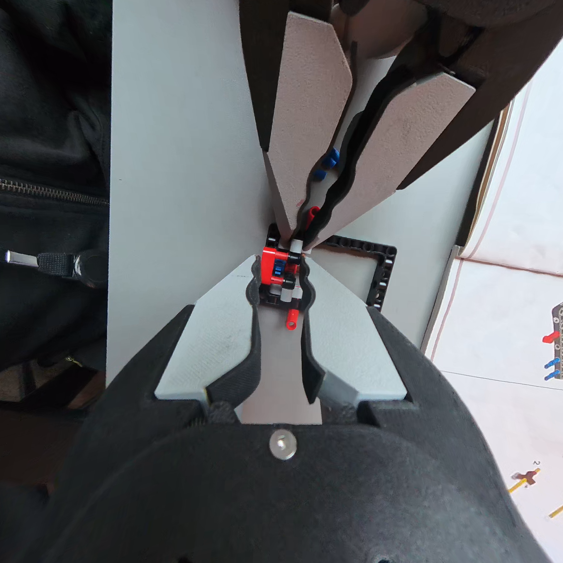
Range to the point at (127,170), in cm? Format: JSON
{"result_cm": 16.3}

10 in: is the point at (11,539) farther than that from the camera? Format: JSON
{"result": true}

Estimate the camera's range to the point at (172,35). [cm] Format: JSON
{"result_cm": 14.4}

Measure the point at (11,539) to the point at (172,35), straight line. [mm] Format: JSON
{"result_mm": 1071}

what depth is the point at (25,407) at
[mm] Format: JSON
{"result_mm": 267}

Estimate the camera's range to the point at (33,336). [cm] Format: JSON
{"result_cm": 19.7}

